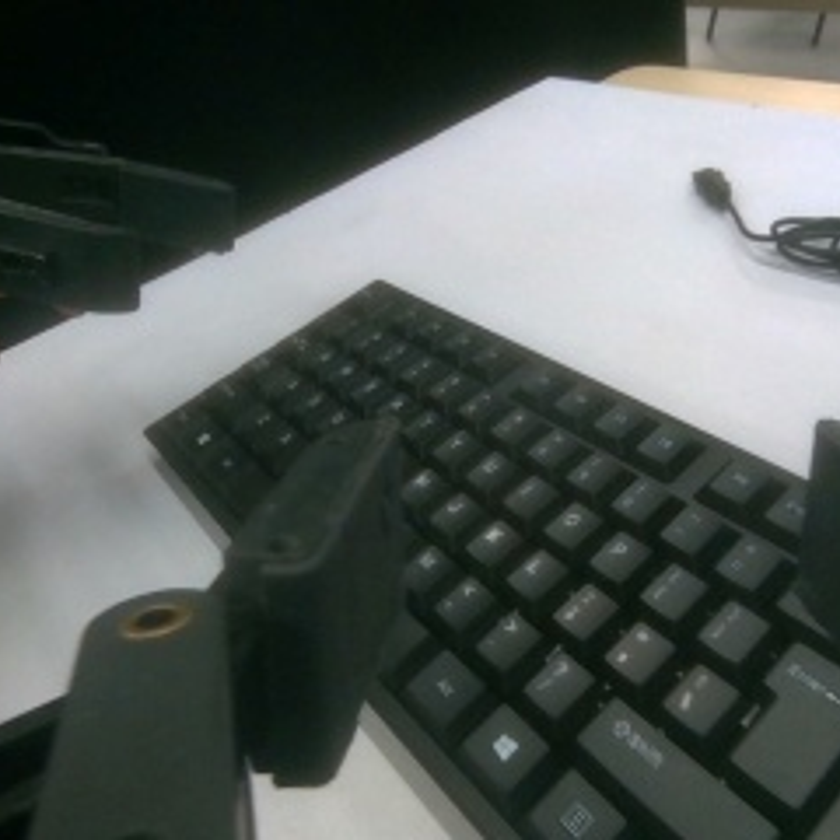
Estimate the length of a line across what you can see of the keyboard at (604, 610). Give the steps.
True size ≈ 12.7 cm
Edge pixels: (422, 765), (774, 467)
Size in the image = √((774 − 422)² + (765 − 467)²) = 461 px
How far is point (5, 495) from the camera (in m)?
0.332
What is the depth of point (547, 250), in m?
0.398
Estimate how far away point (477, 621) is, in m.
0.207
